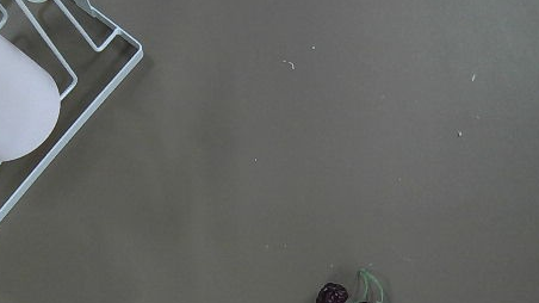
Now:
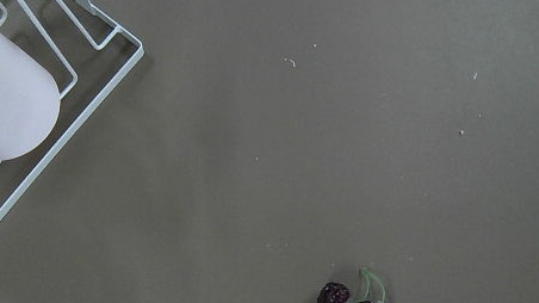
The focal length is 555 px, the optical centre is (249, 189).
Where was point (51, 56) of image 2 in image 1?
[52, 58]
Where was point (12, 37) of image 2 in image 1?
[12, 39]
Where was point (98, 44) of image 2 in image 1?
[98, 46]
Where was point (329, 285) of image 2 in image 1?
[328, 286]
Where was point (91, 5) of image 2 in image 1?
[91, 7]
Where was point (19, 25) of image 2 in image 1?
[20, 27]
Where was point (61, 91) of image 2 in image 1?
[61, 92]
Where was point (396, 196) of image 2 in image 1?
[394, 197]
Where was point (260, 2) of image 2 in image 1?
[259, 5]
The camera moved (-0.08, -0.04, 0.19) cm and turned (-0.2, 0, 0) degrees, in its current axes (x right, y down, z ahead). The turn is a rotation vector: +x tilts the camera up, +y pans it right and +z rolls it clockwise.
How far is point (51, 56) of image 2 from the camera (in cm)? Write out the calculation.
Same point in image 1: (52, 58)
Lens distortion: small
Without the rotation = (52, 58) rotated by (0.2, 0, 0) degrees = (52, 56)
Shift in x = 52 - 51 = 1 px, too small to triangulate
Depth by eye ~ 46.2 cm
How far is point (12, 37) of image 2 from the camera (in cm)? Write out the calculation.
Same point in image 1: (12, 39)
Lens distortion: small
Without the rotation = (12, 39) rotated by (0.2, 0, 0) degrees = (12, 37)
Shift in x = 12 - 12 = 0 px, too small to triangulate
Depth by eye ~ 46.4 cm
